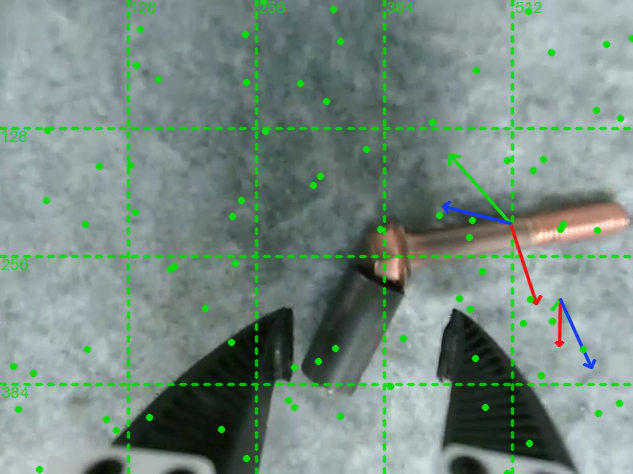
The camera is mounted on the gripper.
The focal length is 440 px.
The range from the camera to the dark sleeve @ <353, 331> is 4.9 inches.
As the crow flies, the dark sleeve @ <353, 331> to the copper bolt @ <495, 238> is 1.9 inches.
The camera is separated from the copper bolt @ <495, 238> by 4.9 inches.
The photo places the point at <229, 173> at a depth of 5.1 inches.
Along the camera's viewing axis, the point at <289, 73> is 4.9 inches out.
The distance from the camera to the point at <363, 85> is 4.9 inches.
